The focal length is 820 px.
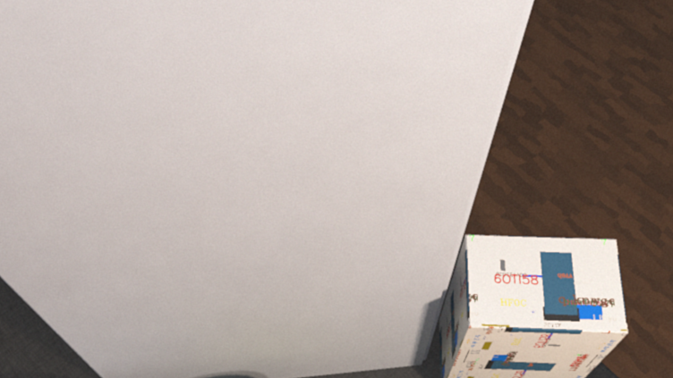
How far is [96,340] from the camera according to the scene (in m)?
0.51

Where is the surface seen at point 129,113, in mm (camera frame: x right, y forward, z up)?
(-76, 299, 28)

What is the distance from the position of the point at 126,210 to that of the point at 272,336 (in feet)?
0.67

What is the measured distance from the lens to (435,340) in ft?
2.13

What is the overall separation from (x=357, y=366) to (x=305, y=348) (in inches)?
2.77

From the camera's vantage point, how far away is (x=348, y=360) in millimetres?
611

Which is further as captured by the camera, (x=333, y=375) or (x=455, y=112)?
(x=333, y=375)

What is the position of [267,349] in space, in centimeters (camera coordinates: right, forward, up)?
(-4.8, 56.7, -11.2)

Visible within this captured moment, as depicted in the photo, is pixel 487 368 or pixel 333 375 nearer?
pixel 487 368

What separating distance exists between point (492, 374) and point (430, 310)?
8.3 cm

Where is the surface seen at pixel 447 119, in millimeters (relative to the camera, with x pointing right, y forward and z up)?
(44, 327, 28)

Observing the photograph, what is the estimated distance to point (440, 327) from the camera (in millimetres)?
644

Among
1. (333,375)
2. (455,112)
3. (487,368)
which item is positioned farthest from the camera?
(333,375)

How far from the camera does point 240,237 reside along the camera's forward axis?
1.319ft

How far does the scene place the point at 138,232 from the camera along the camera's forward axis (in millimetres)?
385

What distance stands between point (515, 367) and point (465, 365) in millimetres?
33

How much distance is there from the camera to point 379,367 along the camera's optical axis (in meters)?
0.64

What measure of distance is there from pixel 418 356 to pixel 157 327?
0.696 feet

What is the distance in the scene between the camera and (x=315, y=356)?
0.59 meters

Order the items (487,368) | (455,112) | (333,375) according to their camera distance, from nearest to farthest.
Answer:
1. (455,112)
2. (487,368)
3. (333,375)

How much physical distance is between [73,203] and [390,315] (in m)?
0.24

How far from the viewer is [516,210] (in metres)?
1.51
